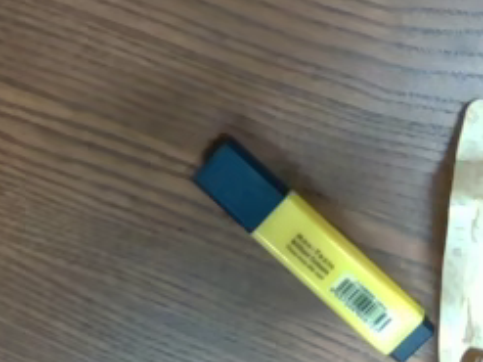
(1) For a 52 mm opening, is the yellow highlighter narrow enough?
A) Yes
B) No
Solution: A) Yes
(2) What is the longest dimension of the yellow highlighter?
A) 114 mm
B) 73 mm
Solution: A) 114 mm
